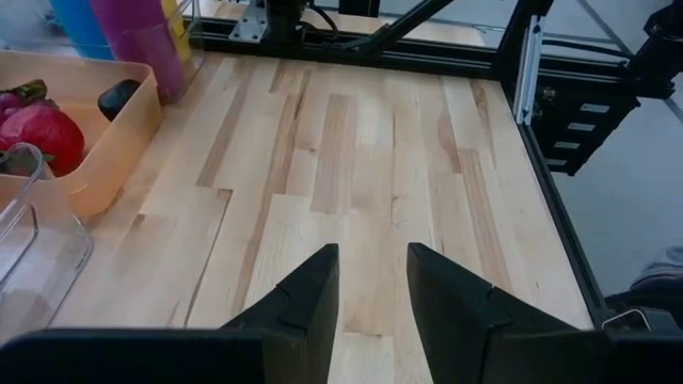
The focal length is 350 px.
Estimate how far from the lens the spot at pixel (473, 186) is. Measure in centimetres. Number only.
41.3
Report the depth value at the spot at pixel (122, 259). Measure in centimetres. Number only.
32.0
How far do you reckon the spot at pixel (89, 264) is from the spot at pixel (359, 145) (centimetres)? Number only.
31.1
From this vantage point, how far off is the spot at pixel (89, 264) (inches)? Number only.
12.4
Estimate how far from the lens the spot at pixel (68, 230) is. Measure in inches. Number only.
11.6
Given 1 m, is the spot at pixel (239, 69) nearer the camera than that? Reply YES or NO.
YES.
